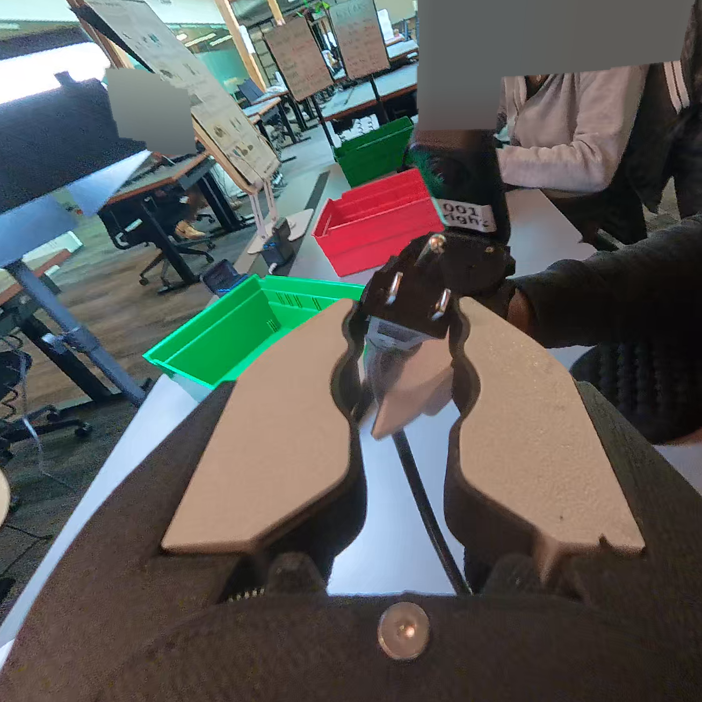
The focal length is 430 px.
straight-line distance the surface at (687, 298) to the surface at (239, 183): 0.94 m.
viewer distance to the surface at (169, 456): 0.08 m.
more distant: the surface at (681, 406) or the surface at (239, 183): The surface at (239, 183).
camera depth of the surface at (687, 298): 0.34 m.
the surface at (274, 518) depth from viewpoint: 0.07 m.
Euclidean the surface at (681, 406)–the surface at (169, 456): 0.41 m.
